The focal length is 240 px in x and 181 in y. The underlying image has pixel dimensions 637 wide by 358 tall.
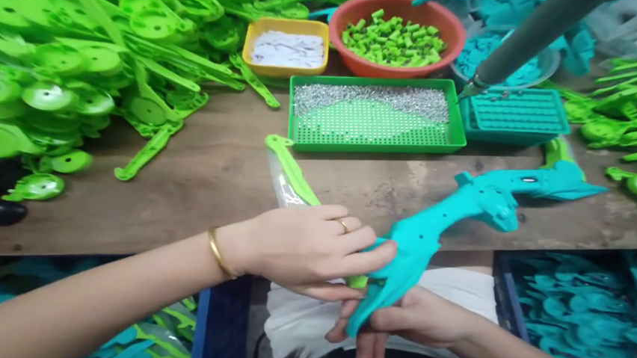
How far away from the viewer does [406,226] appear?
0.22 m

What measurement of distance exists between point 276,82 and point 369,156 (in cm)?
21.4

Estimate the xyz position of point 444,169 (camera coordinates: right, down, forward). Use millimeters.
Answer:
(187, -18, 343)

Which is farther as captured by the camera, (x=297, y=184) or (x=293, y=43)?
(x=293, y=43)

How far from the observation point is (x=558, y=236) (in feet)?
0.98

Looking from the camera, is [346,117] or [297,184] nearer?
[297,184]

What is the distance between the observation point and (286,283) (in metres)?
0.17

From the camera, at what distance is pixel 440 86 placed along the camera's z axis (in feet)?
1.24

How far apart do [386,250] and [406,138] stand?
9.93 inches

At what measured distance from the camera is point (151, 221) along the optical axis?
321 millimetres

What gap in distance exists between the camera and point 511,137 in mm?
319

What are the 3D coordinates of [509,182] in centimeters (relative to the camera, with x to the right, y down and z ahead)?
(23.5, 0.5, 27.6)

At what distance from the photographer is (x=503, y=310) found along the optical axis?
417 millimetres

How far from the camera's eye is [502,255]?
44.2cm

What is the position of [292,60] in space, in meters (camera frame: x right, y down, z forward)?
(-0.038, -0.235, 0.386)

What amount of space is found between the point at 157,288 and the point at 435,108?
430 mm

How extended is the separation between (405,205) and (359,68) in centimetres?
27.7

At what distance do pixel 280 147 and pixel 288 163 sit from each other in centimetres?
2.3

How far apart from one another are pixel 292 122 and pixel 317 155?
0.247 ft

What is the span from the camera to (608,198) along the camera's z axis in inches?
12.79
